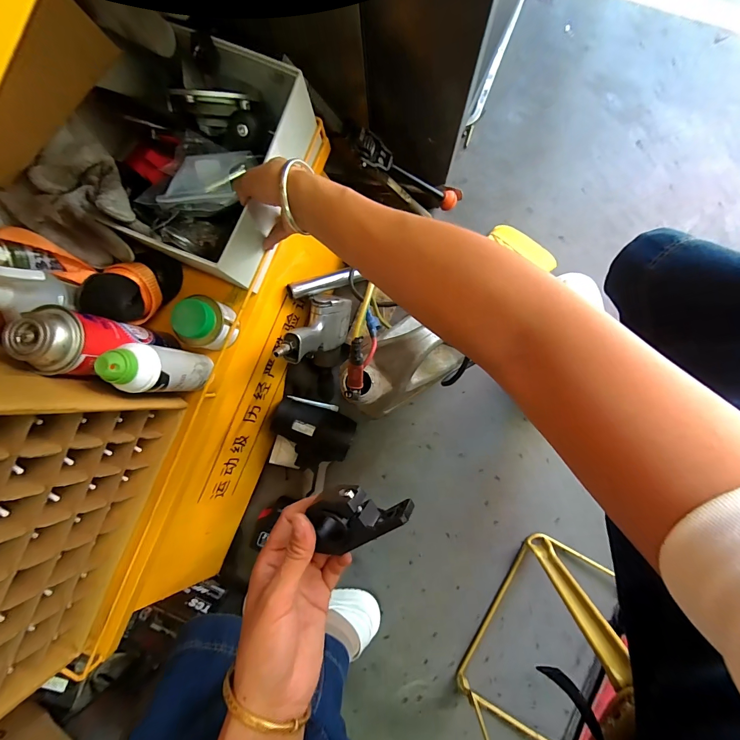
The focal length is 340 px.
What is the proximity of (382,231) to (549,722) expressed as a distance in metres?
0.939

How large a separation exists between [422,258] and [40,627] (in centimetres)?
57.7

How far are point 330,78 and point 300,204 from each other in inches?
12.69

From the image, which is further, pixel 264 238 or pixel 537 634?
pixel 537 634

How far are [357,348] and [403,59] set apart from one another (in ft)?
1.536

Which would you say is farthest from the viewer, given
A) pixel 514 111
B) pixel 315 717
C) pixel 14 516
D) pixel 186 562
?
pixel 514 111

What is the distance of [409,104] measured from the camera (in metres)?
0.546

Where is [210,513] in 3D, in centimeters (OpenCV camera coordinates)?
(-29.4, 26.4, 62.5)

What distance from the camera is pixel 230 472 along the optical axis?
24.77 inches

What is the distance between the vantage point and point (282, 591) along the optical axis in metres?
0.219

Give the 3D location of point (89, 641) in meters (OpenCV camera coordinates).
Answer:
(-0.376, 0.364, 0.453)

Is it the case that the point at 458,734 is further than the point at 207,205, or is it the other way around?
the point at 458,734

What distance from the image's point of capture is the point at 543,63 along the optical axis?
715mm

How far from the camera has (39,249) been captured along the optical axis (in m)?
0.375

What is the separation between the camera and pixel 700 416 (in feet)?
0.406

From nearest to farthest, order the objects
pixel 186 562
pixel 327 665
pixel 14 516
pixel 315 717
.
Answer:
1. pixel 14 516
2. pixel 315 717
3. pixel 327 665
4. pixel 186 562

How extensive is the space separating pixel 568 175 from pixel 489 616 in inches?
35.78

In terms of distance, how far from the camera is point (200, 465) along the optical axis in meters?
0.555

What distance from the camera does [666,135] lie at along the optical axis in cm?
69.1

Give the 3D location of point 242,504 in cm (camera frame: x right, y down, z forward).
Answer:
(-26.0, 27.2, 68.6)

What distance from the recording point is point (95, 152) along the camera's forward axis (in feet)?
1.287

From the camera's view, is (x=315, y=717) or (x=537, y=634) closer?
(x=315, y=717)

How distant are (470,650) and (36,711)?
2.307ft
